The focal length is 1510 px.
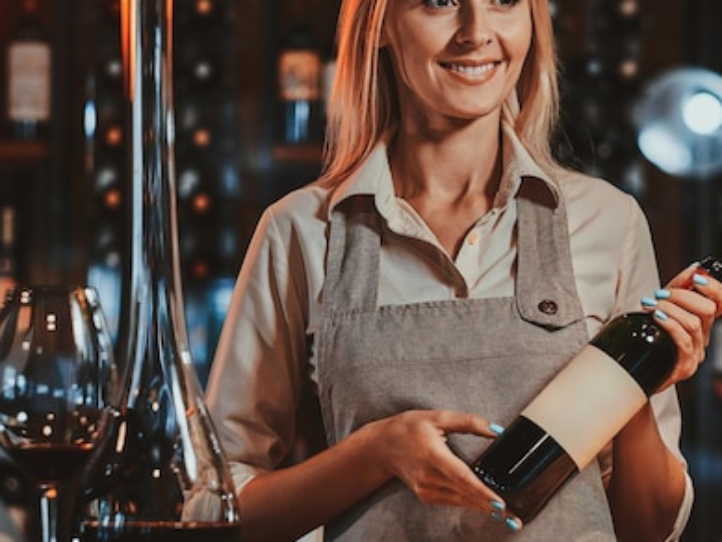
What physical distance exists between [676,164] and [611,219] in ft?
6.05

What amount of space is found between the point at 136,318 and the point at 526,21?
68cm

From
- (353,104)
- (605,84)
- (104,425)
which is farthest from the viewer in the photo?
(605,84)

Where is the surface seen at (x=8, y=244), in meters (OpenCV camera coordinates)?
(-0.78, -0.06, 3.35)

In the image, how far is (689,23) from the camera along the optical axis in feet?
11.2

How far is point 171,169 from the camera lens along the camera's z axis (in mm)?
974

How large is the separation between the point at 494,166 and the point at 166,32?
68cm

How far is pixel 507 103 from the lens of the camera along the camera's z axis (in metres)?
1.62

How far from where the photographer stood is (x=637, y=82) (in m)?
3.25

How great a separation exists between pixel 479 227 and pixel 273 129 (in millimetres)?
1749

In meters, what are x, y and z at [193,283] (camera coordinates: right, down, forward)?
(-0.36, 0.03, 3.25)

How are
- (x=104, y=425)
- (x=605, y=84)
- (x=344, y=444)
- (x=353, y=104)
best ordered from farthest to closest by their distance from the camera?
(x=605, y=84), (x=353, y=104), (x=344, y=444), (x=104, y=425)

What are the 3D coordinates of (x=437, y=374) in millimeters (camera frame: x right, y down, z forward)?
(74, 100, 1457)

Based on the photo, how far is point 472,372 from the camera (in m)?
1.45

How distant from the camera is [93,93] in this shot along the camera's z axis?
326 centimetres

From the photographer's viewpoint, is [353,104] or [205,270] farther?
[205,270]

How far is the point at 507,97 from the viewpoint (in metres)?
1.61

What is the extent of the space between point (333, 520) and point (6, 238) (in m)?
2.03

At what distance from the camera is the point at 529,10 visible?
1.56m

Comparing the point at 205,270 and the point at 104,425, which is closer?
the point at 104,425

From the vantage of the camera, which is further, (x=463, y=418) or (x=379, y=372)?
(x=379, y=372)

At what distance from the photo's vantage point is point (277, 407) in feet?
5.14

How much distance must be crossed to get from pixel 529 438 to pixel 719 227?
2325mm
